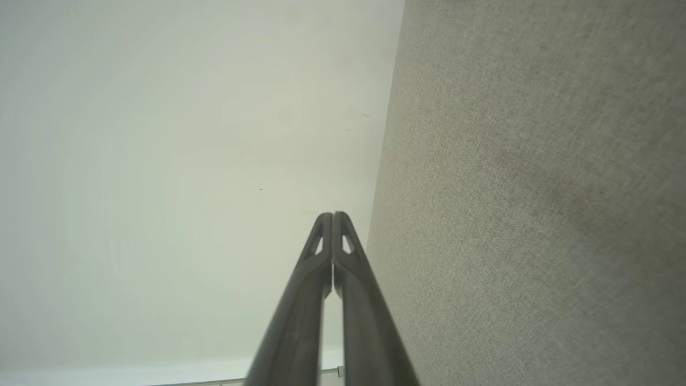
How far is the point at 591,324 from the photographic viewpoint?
113mm

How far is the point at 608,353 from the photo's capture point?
4.18 inches

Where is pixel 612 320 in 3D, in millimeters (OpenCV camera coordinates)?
(113, 45, 105)

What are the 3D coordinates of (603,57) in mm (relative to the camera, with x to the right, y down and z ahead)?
(113, -68, 107)

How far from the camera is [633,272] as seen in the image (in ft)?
0.321

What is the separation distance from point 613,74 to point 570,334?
119 mm

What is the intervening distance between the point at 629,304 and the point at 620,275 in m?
0.012

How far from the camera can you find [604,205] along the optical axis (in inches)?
4.28

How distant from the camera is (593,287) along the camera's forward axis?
11.3 cm

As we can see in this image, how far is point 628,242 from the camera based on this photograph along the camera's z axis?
100 millimetres

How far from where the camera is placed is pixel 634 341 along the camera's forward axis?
3.82 inches

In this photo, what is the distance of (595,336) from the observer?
0.112 metres

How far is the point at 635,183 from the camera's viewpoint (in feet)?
0.319

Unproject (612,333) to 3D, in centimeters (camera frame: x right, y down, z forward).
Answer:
(11.4, 5.1, 10.5)
